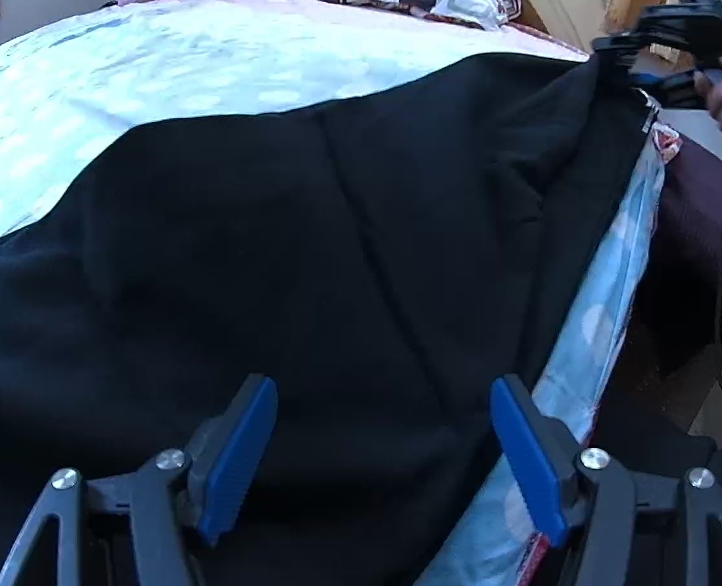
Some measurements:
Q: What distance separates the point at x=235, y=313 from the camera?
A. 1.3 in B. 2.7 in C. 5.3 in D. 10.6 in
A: C
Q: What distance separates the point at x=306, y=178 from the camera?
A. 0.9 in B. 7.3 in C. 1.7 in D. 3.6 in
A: B
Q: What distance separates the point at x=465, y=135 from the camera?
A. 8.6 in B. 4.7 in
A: A
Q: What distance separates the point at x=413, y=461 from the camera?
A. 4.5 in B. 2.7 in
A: A
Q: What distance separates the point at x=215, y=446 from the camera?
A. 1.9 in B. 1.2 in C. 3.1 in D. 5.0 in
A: C
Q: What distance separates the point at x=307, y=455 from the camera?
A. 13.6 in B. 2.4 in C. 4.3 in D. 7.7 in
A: C
